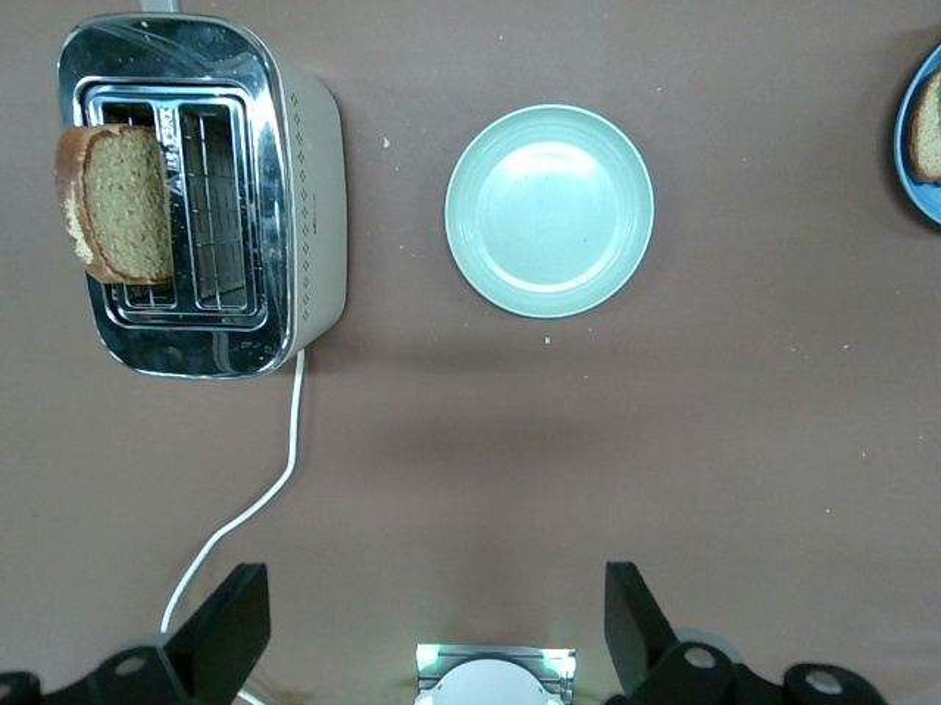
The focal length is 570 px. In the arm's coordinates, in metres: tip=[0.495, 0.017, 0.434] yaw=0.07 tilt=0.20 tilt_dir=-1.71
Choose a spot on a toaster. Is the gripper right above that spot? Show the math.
Toaster: at (246, 128)
Going straight down, the gripper lands at: (482, 297)
Gap right in the image ≈ -0.151 m
Gap up in the image ≈ 0.151 m
Image right, in the arm's axes = (cos(yaw), sin(yaw)) = (cos(0.07), sin(0.07)) = (0.998, 0.070)
Image up, in the arm's axes = (-sin(yaw), cos(yaw)) = (-0.070, 0.998)
Move = gap right × image right + gap up × image up = -0.151 × (0.998, 0.070) + 0.151 × (-0.070, 0.998) = (-0.161, 0.140) m
Goal = tip + move = (0.495, 0.017) + (-0.161, 0.140) = (0.334, 0.157) m
Length of the move = √((-0.161)² + 0.140²) = 0.213 m
Lined up (within 0.02 m)? 0.213 ≥ 0.02, so no
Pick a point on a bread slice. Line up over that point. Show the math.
Bread slice: at (109, 165)
Going straight down, the gripper lands at: (482, 297)
Gap right in the image ≈ -0.233 m
Gap up in the image ≈ 0.128 m
Image right, in the arm's axes = (cos(yaw), sin(yaw)) = (cos(0.07), sin(0.07)) = (0.998, 0.070)
Image up, in the arm's axes = (-sin(yaw), cos(yaw)) = (-0.070, 0.998)
Move = gap right × image right + gap up × image up = -0.233 × (0.998, 0.070) + 0.128 × (-0.070, 0.998) = (-0.241, 0.111) m
Goal = tip + move = (0.495, 0.017) + (-0.241, 0.111) = (0.254, 0.128) m
Length of the move = √((-0.241)² + 0.111²) = 0.265 m
Lined up before moving (within 0.02 m)? 0.265 ≥ 0.02, so no
